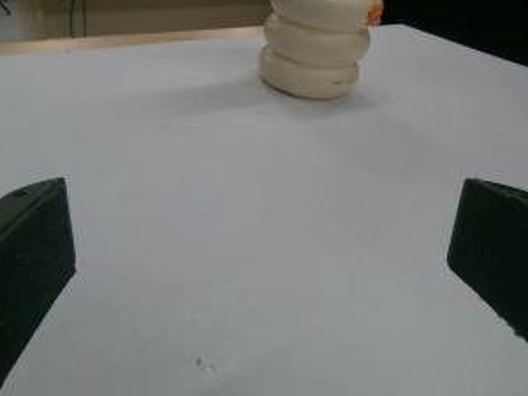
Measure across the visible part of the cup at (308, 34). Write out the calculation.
Actual span ≈ 9.8 cm
Endpoints: (264, 27), (368, 45)
Apparent span = sqrt((368 - 264)^2 + (45 - 27)^2) = 106 px
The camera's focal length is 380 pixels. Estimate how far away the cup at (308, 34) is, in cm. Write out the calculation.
Distance = focal length * actual span / apparent span = 380 * 9.8 / 106 = 35.1 cm
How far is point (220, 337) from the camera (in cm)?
16.4
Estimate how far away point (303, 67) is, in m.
0.36
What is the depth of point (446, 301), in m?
0.19
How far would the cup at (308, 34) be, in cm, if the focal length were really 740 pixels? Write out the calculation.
Distance = focal length * actual span / apparent span = 740 * 9.8 / 106 = 68.4 cm
